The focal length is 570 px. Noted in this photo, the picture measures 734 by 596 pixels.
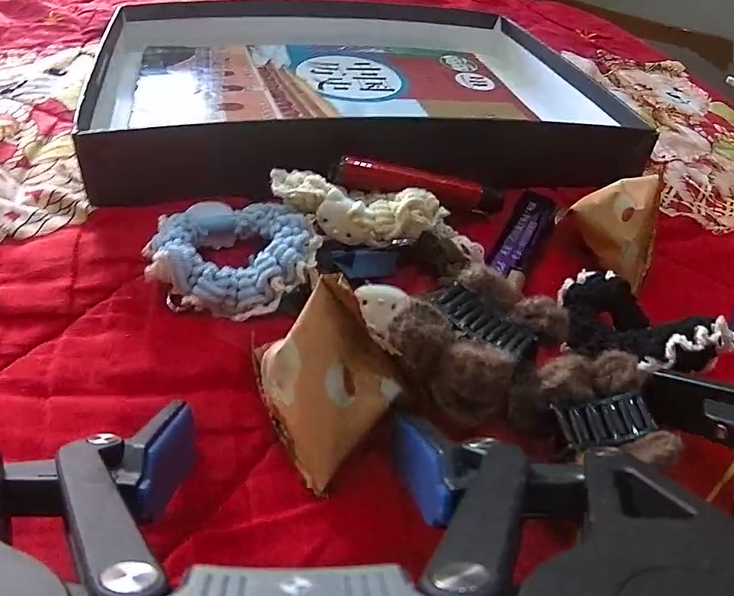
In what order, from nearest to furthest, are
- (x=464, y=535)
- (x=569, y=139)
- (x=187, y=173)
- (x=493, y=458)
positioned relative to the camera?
(x=464, y=535) < (x=493, y=458) < (x=187, y=173) < (x=569, y=139)

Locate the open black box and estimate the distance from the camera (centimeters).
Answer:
(359,145), 25.4 centimeters

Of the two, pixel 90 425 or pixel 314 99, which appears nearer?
pixel 90 425

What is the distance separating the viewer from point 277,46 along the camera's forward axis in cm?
39.3

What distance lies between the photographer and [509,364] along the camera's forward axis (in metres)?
0.17

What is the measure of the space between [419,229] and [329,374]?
87 mm

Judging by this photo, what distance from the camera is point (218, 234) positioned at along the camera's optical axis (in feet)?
0.73

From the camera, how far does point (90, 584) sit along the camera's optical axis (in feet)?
0.19

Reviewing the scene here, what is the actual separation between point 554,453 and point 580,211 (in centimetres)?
12.6

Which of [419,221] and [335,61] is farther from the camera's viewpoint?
[335,61]

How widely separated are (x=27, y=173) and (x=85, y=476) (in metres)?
0.23

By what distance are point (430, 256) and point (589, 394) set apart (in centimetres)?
9.1

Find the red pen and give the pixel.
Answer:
(410, 177)

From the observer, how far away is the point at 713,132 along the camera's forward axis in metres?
0.43

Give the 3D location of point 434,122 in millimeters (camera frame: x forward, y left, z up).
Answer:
(257, -33, 82)

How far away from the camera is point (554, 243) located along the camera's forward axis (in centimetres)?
26.7

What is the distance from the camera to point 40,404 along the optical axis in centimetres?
16.0

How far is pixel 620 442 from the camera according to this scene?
6.13 inches

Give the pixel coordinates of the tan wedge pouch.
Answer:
(331, 384)

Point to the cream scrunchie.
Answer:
(366, 204)

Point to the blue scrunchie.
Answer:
(229,259)

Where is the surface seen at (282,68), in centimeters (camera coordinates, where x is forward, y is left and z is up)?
(36.5, 5.5, 15.8)
